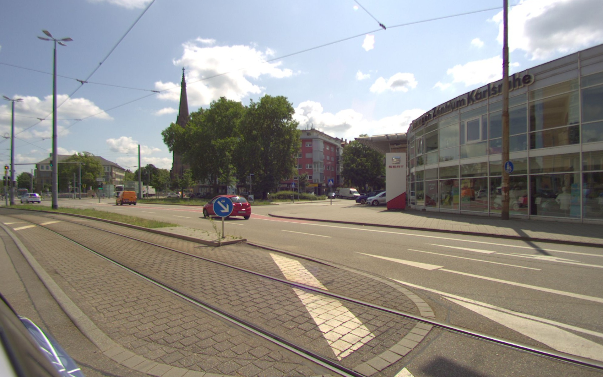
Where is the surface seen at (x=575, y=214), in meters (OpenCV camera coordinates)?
(12.48, 1.17, 14.05)

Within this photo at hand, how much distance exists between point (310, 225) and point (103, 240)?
8325 mm

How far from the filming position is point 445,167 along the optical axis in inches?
869

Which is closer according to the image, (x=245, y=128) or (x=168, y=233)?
(x=168, y=233)

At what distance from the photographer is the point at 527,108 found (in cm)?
1787

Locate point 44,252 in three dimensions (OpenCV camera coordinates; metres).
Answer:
(-6.25, 1.56, 7.76)

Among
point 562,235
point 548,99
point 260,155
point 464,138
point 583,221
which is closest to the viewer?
point 562,235

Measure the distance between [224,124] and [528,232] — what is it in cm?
5508

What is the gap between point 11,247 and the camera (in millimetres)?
8511

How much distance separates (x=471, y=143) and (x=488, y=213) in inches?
163

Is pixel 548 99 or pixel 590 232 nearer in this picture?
pixel 590 232

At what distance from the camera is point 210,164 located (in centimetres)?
6141

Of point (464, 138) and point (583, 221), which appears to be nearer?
point (583, 221)

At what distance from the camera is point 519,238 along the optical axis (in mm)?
10183

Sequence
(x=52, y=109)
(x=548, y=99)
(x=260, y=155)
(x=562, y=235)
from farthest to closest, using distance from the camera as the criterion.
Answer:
1. (x=260, y=155)
2. (x=52, y=109)
3. (x=548, y=99)
4. (x=562, y=235)

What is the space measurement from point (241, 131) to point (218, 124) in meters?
8.23

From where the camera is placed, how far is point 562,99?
55.5 ft

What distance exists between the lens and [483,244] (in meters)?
8.65

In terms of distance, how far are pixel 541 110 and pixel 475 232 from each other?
38.6 feet

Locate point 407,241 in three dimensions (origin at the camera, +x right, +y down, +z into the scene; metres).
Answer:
(3.37, 1.58, 9.49)

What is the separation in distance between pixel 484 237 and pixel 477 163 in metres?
10.1

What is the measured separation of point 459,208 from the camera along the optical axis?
63.4 ft

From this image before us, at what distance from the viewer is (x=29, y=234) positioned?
11.1m
